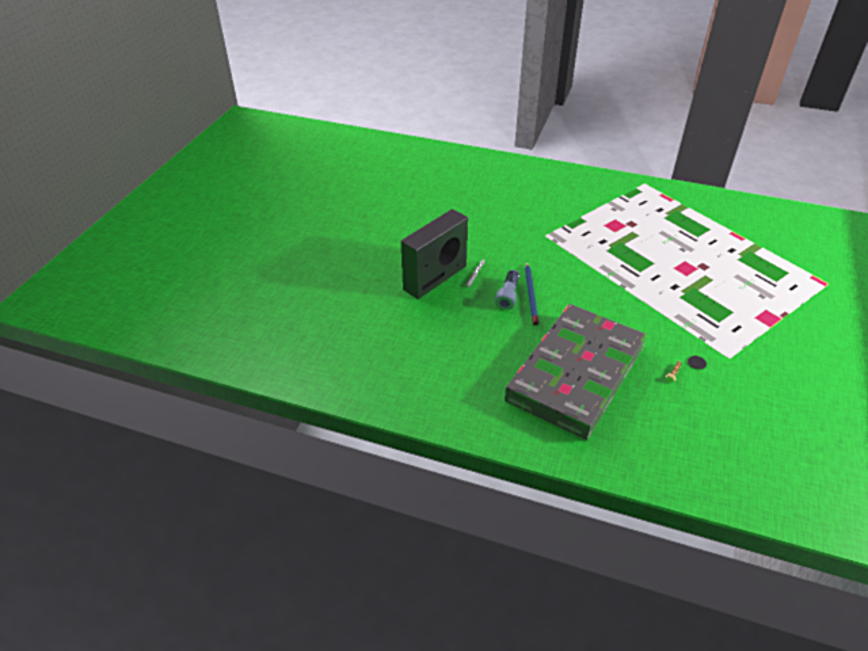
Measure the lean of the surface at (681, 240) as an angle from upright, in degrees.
~90°
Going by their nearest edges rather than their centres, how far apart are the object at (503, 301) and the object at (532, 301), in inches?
~0.4 inches
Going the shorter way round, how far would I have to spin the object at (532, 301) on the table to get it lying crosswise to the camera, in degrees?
~90°
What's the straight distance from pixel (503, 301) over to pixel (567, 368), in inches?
~5.5 inches
